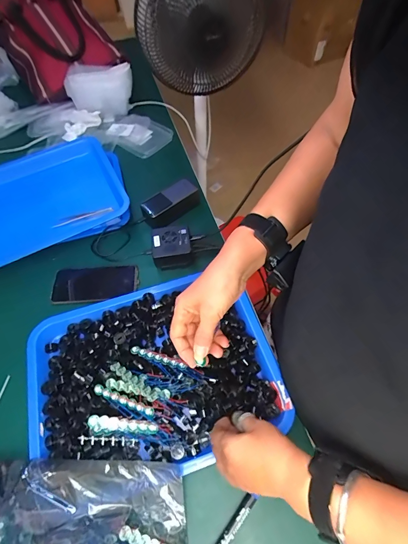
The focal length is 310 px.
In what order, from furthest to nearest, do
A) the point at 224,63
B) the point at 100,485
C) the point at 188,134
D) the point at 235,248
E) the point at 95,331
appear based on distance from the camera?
the point at 188,134, the point at 224,63, the point at 95,331, the point at 100,485, the point at 235,248

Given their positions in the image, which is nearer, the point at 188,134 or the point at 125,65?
the point at 125,65

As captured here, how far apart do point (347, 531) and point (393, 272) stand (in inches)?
9.07

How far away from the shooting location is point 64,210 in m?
0.71

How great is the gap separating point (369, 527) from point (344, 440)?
97 mm

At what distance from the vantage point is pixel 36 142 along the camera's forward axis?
2.624ft

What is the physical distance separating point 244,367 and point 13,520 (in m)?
0.36

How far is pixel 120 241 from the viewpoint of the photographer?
2.259ft

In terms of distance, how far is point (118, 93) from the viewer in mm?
817

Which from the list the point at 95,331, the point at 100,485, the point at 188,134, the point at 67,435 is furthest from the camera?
the point at 188,134

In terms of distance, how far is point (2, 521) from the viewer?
393 millimetres

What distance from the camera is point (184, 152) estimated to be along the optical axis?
35.19 inches

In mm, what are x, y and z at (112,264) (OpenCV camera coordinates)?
(-191, -16, 652)

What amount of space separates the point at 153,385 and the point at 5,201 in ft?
1.66

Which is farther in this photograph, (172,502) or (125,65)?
(125,65)

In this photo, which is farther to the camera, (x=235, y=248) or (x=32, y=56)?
(x=32, y=56)

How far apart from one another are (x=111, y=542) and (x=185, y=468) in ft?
0.40

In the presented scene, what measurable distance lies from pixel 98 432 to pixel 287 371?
0.28 metres

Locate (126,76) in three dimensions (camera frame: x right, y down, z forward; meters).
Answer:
(-0.198, -0.499, 0.800)

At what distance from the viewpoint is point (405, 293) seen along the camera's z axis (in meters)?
0.19

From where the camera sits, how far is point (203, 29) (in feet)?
2.23

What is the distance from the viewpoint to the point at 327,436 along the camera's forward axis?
382 millimetres

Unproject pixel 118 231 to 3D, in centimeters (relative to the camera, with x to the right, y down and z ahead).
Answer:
(-18.5, -8.9, 68.2)
